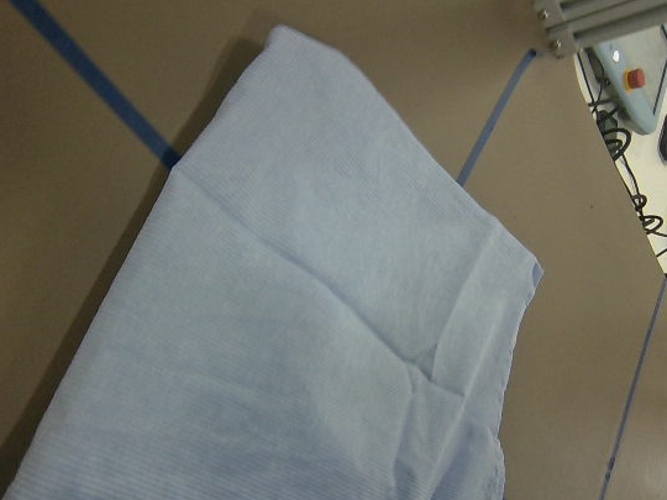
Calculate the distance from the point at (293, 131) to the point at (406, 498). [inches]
I get 10 inches.
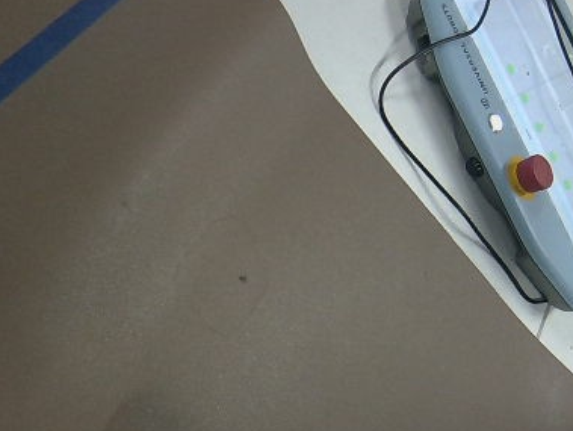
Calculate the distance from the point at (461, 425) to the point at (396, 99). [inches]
I get 12 inches.
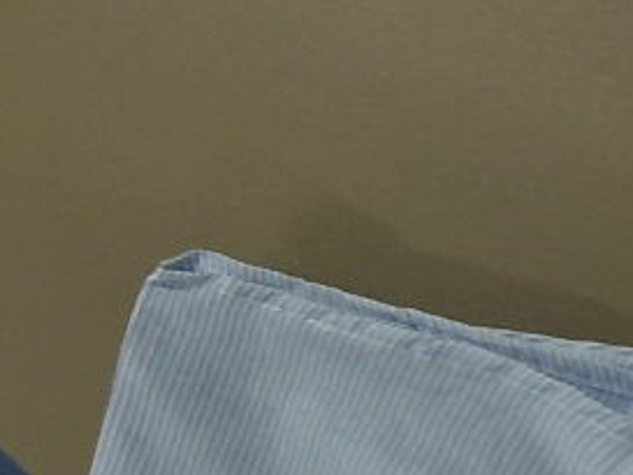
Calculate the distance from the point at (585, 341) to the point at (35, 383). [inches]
I get 7 inches.
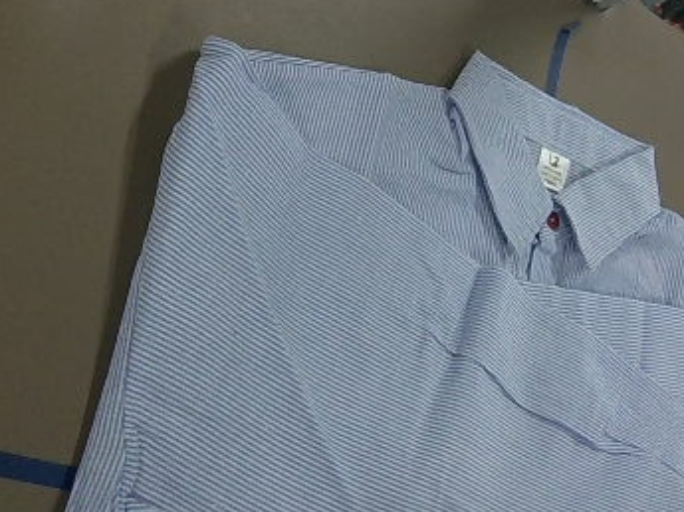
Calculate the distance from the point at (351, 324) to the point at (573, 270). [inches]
I get 7 inches.
